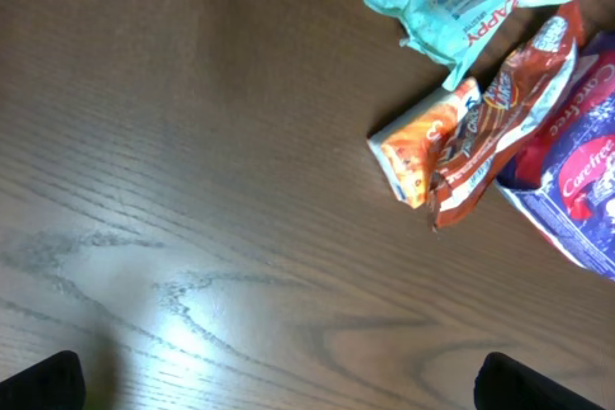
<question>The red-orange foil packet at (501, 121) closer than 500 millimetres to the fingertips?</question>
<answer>Yes.</answer>
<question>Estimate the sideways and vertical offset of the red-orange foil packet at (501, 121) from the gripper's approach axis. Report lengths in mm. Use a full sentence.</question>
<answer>The gripper should go 135 millimetres to the right and 22 millimetres up.</answer>
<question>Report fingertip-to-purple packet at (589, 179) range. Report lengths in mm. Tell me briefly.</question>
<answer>Roughly 256 millimetres.</answer>
